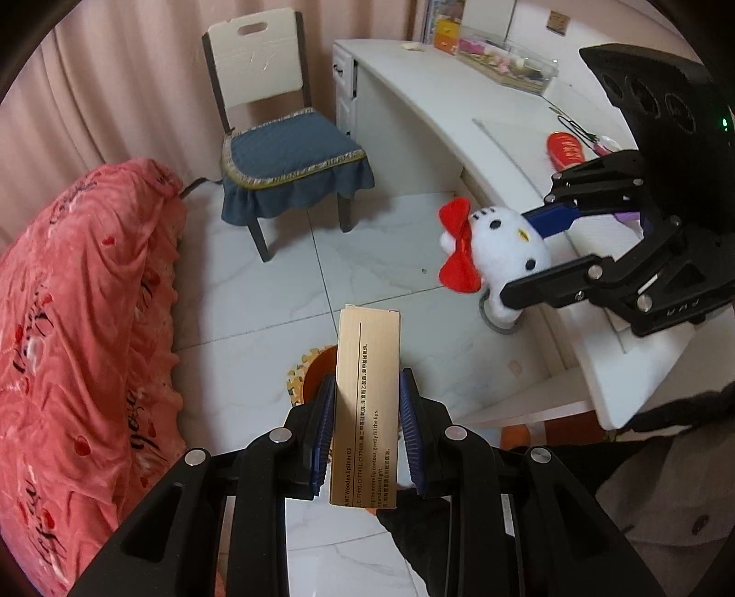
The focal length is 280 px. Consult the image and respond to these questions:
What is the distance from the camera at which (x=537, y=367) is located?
0.931m

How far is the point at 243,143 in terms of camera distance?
0.785 m

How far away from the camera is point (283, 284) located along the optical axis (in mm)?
1028

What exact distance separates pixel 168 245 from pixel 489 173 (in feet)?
3.557

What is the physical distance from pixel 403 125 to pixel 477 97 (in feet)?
1.659

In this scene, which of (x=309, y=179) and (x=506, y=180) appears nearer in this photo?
(x=506, y=180)

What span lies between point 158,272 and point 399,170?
1.029 meters

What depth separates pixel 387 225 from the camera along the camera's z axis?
116.9cm

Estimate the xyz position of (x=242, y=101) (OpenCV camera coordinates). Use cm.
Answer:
(-45.7, -79.9, 75.5)

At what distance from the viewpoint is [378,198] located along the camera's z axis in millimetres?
1240

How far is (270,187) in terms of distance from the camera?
740 mm

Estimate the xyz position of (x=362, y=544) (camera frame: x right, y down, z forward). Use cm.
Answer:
(-0.7, 71.3, 67.1)

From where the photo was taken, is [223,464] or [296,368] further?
[296,368]

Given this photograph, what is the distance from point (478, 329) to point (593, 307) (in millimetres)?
766

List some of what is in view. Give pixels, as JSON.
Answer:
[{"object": "small green light", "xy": [724, 123]}]

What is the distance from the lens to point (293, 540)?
0.663m

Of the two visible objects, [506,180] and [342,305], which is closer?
[506,180]

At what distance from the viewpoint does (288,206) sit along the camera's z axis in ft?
2.804
